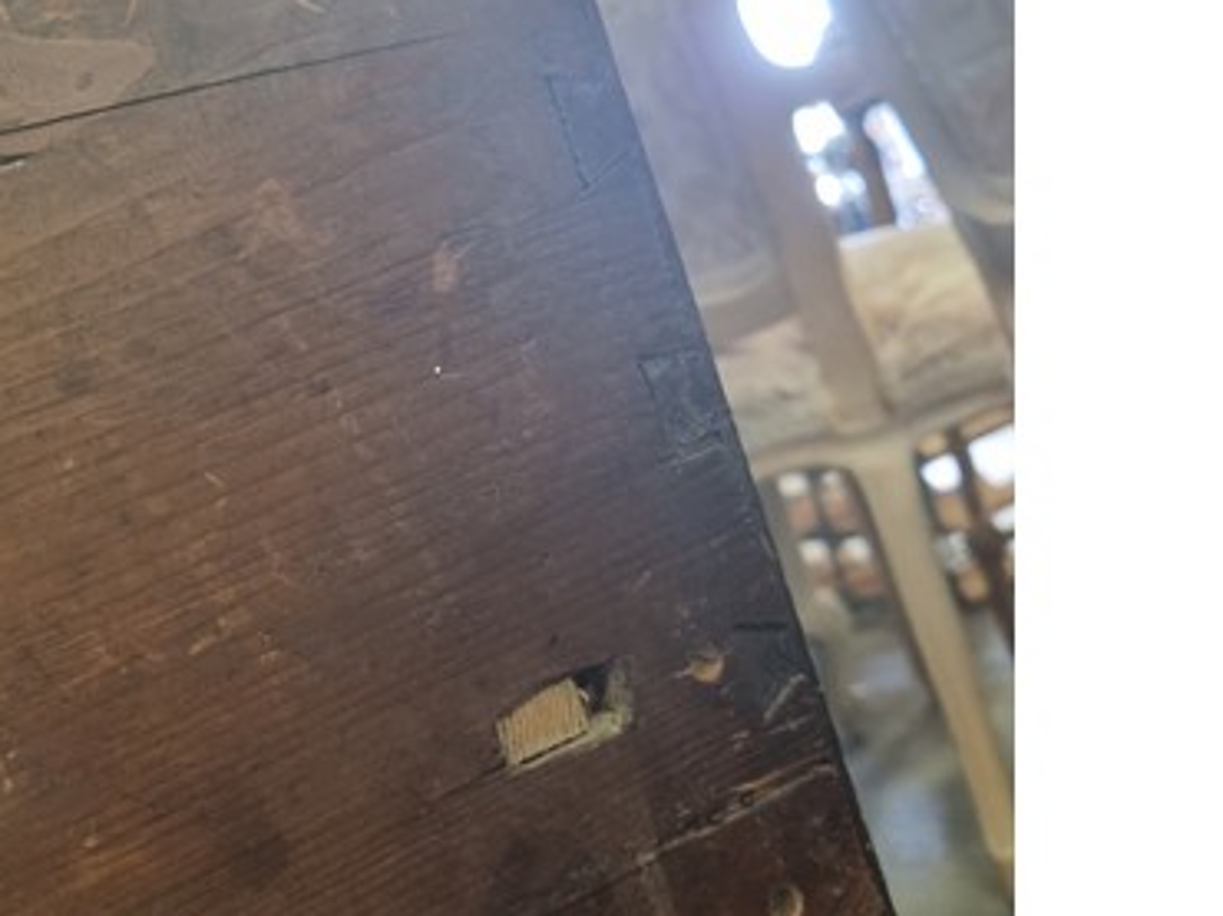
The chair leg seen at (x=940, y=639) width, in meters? around 0.044 m
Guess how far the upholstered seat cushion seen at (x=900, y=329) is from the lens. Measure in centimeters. around 213.1 cm
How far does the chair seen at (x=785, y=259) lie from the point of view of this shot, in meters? around 2.104 m
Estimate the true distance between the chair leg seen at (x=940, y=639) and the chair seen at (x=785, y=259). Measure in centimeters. around 34.9 cm
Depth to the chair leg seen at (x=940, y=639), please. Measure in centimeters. around 204.8 cm
